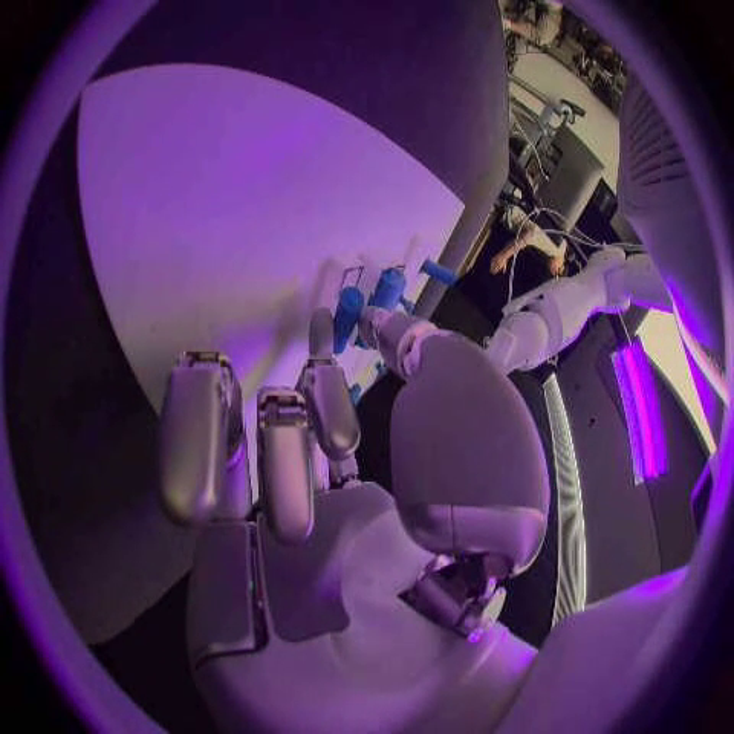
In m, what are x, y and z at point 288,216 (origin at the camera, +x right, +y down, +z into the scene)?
(-0.031, -0.051, 0.075)

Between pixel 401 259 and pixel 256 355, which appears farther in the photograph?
pixel 401 259

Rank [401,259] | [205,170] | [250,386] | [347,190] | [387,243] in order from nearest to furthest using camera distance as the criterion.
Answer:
1. [205,170]
2. [347,190]
3. [250,386]
4. [387,243]
5. [401,259]

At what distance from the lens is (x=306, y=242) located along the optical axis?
92mm

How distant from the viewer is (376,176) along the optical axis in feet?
0.321

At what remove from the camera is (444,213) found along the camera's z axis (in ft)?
0.679

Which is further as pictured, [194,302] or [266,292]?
[266,292]

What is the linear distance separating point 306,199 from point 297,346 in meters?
0.081

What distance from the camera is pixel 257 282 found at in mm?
83

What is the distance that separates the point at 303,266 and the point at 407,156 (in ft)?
0.295

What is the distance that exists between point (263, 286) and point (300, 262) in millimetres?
22

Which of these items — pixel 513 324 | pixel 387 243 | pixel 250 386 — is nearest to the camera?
pixel 250 386

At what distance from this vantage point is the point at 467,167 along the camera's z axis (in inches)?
7.27

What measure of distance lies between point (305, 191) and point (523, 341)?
0.361m

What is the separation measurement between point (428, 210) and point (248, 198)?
0.173 metres

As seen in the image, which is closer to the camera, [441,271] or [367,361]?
[441,271]

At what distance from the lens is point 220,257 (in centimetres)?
6.2

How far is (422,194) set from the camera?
0.146m

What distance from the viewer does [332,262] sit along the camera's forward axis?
11.7 centimetres

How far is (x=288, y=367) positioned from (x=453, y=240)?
1.129 ft

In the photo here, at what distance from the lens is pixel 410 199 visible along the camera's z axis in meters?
0.138

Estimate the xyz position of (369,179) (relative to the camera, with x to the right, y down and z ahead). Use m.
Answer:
(0.004, -0.083, 0.095)

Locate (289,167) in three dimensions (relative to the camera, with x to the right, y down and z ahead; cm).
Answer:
(-2.8, -6.1, 6.1)
